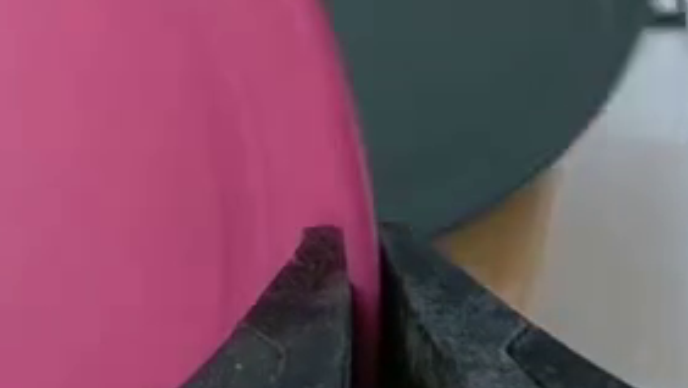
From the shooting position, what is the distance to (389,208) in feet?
0.823

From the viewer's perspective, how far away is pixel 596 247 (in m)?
0.368

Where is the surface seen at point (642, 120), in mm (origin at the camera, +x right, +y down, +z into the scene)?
(141, -35, 379)

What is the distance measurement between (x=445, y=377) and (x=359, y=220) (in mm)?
27

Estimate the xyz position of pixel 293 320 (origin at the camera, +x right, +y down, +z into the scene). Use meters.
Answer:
(-0.005, 0.012, 0.075)

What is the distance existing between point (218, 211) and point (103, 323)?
0.035 metres

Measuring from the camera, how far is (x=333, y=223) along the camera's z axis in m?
0.102

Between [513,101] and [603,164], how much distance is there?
0.505 feet

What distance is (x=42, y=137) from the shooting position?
137 millimetres

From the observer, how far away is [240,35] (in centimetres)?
11.0

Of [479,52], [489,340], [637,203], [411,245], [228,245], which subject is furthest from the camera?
[637,203]

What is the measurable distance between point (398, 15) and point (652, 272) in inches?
6.48

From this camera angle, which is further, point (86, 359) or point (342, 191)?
point (86, 359)

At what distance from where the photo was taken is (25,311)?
0.487 feet

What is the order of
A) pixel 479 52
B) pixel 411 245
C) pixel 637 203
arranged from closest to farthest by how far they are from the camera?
1. pixel 411 245
2. pixel 479 52
3. pixel 637 203

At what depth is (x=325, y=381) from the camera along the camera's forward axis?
64mm

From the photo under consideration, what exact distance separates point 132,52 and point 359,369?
6.4cm

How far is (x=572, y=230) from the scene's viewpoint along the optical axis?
0.376m

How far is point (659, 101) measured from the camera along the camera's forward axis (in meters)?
0.378

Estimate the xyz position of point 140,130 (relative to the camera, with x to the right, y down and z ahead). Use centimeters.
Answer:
(-3.4, -1.0, 12.8)

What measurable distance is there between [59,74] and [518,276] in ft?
0.473

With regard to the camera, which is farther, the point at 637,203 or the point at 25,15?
the point at 637,203

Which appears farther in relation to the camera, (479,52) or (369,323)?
(479,52)
